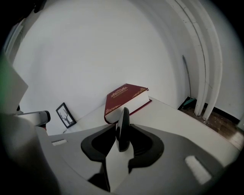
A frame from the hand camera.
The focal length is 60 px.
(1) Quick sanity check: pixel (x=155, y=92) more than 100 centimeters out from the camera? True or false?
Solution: False.
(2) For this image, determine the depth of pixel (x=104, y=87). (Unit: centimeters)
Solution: 41.4
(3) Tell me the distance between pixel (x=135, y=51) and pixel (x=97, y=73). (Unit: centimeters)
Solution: 34.2
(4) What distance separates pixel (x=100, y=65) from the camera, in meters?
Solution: 0.366
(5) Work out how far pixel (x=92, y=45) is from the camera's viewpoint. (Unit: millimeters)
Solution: 310
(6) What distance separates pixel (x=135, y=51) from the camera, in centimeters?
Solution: 38.6
